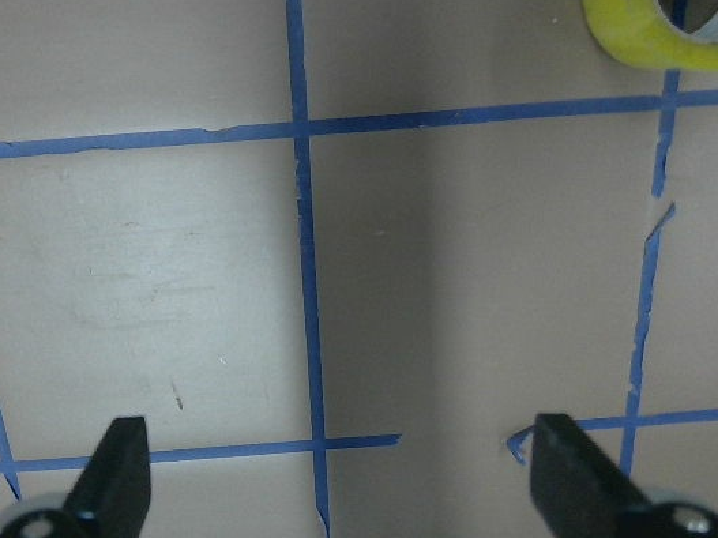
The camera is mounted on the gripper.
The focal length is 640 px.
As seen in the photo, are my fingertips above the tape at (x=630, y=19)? no
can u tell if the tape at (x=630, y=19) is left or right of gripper right
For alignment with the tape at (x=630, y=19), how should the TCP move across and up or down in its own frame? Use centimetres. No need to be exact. 17 centimetres right and 14 centimetres up
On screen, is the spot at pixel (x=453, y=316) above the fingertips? yes
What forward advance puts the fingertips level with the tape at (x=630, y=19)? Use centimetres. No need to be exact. 23 centimetres
